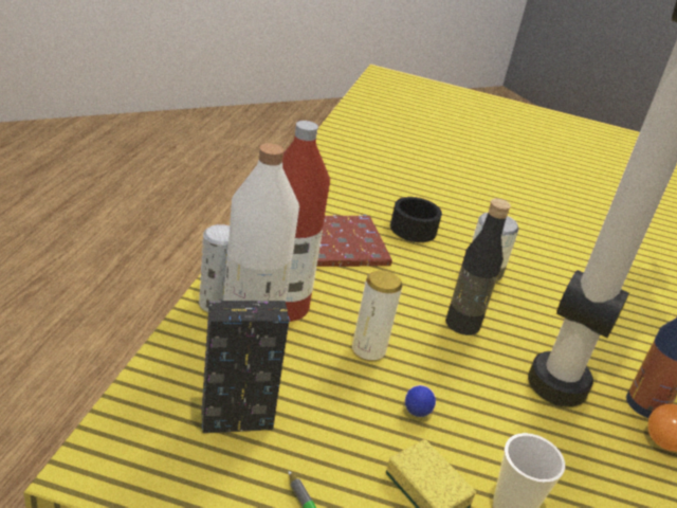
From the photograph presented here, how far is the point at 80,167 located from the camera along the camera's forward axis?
2674 millimetres

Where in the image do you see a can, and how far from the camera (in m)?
[377,314], 1.023 m

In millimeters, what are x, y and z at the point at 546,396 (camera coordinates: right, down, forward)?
(307, 211, 1051)

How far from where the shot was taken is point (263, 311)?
33.17 inches

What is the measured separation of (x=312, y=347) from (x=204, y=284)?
0.612 ft

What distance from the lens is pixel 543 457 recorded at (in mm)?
865

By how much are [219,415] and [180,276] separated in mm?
1365

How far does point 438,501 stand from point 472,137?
1205mm

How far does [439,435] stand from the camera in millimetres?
970

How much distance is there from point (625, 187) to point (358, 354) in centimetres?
44.6

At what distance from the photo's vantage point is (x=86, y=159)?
2.732 metres

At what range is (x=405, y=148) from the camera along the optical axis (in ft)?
5.692

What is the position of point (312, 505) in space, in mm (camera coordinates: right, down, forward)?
(-30, 290, 832)

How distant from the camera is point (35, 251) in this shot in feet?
7.274

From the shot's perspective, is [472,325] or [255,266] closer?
[255,266]

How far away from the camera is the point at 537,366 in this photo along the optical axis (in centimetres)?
106.6

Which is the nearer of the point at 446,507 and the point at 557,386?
the point at 446,507

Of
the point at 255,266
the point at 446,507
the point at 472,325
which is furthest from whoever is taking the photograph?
the point at 472,325

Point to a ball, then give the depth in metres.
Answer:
(420, 401), 0.967 metres

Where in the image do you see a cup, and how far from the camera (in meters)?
(532, 464), 0.877 meters
